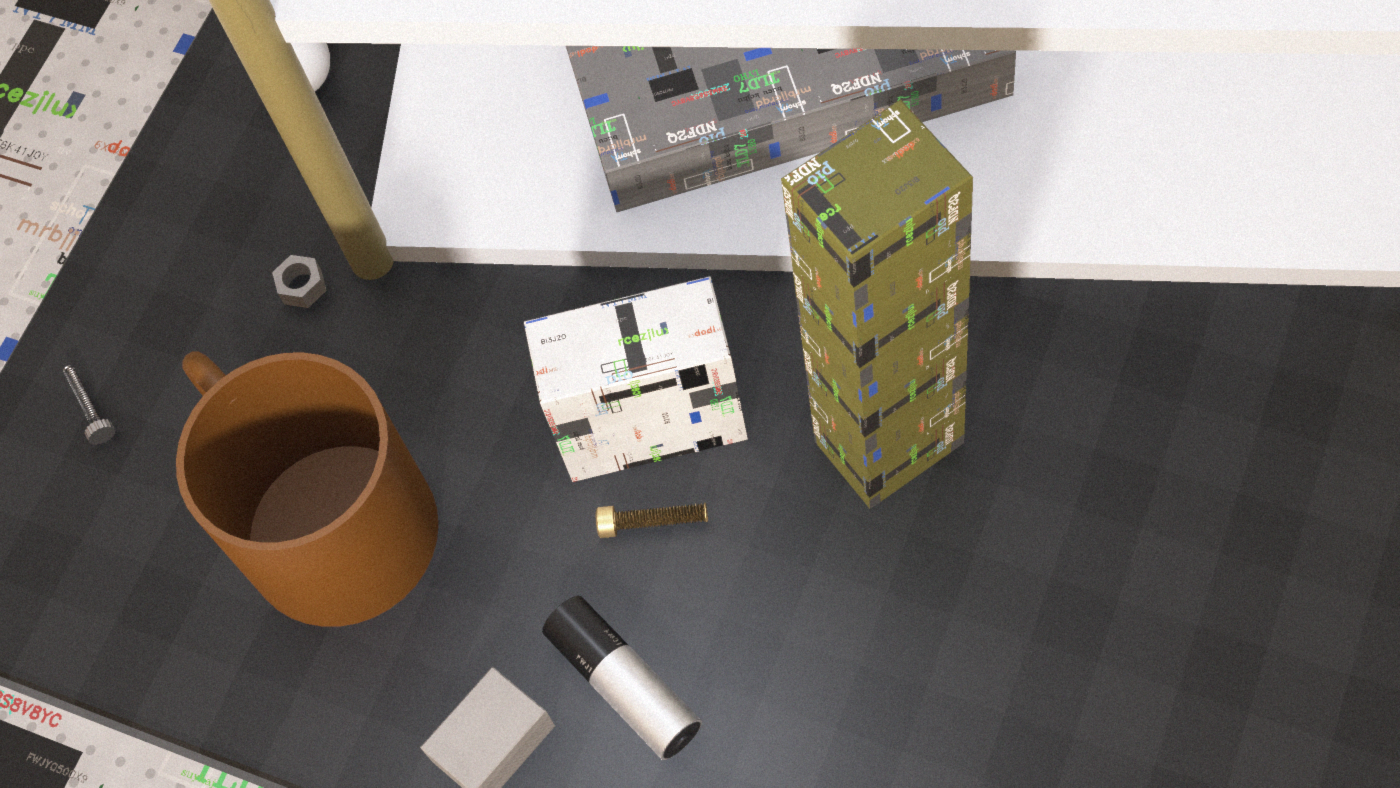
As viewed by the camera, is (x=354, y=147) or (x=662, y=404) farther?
(x=354, y=147)

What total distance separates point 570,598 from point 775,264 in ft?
0.564

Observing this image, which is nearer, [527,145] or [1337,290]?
[1337,290]

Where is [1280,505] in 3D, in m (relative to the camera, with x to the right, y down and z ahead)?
(0.227, 0.044, 0.785)

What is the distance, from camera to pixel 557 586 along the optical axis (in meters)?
0.802

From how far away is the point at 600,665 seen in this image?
2.507ft

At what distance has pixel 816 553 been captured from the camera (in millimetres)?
796

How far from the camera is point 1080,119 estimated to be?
0.854 m

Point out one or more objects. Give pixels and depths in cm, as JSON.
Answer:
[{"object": "battery", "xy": [621, 677], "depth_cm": 76.1}, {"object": "box", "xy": [636, 379], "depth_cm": 75.3}]

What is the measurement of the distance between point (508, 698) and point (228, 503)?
0.457ft

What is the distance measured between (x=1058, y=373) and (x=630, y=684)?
0.218 m

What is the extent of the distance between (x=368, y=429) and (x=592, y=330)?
111 mm

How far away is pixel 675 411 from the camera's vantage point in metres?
0.783

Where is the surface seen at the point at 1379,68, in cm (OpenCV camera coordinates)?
(28.8, -13.8, 85.0)

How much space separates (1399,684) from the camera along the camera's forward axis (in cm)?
75.0

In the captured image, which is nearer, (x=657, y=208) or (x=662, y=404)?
(x=662, y=404)

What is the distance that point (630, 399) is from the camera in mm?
766

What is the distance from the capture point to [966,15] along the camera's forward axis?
0.688m
